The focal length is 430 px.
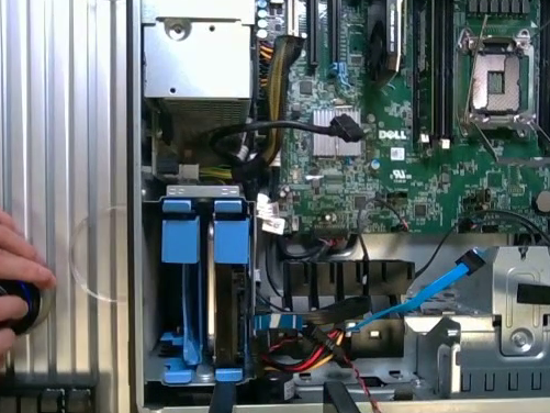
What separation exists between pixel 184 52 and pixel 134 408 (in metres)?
0.213

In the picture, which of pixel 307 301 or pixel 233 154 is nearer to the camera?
pixel 307 301

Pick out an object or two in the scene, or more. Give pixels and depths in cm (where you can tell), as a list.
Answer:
- disk (231, 232): 26.7 cm
- green Dell motherboard (425, 160): 42.8 cm
- blue ring (31, 294)
- ribbed silver table (8, 96): 41.1 cm

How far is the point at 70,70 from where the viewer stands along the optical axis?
41.9 centimetres

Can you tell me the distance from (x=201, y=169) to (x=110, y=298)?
0.594ft

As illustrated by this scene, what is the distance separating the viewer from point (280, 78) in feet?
1.080

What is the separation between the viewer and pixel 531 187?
17.30 inches

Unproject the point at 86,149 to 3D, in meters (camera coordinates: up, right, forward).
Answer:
(0.056, -0.186, 0.418)

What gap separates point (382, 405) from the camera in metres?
0.260

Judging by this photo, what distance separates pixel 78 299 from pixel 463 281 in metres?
0.361

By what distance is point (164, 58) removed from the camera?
25.7cm

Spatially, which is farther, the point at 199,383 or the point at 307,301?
the point at 307,301

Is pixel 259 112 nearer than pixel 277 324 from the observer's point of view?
No

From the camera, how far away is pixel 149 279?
0.905ft

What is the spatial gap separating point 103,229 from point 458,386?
1.090 feet

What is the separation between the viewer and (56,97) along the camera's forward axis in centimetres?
41.6

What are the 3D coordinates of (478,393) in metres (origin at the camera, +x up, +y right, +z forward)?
(-0.147, 0.159, 0.338)

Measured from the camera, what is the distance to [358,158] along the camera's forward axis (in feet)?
1.379
